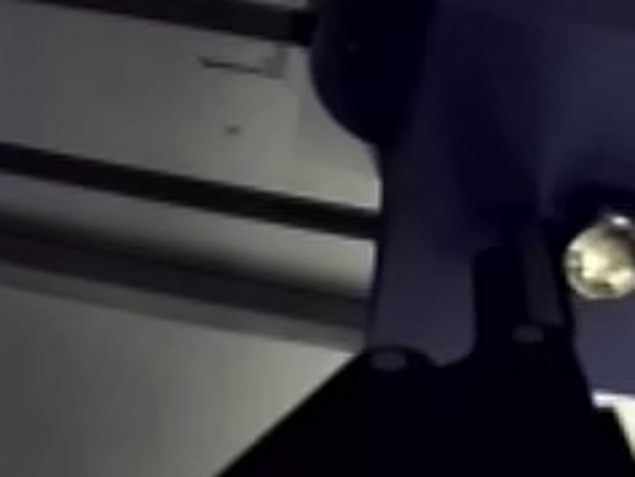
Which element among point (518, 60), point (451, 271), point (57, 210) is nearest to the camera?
point (518, 60)

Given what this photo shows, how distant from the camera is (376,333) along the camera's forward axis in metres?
0.194

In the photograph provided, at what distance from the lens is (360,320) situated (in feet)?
0.912

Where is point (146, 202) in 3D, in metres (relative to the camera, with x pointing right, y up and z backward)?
(-0.045, 0.009, -0.270)

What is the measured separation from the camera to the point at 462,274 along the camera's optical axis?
18.6 cm

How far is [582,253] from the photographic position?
0.175 meters

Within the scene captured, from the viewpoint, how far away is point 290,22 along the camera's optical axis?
0.243 meters

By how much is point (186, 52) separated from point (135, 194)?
45mm

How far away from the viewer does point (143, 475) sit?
30.8 cm

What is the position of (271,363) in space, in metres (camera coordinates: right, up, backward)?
(-0.012, -0.034, -0.278)

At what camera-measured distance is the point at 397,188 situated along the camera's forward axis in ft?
0.591

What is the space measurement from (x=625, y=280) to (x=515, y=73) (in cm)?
4.2

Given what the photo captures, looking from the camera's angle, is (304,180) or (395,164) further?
(304,180)

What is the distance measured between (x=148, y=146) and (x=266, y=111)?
0.033 metres

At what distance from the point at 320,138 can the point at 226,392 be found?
8.0 centimetres

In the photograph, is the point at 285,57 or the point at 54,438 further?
the point at 54,438

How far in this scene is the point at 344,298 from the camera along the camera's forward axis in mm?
281
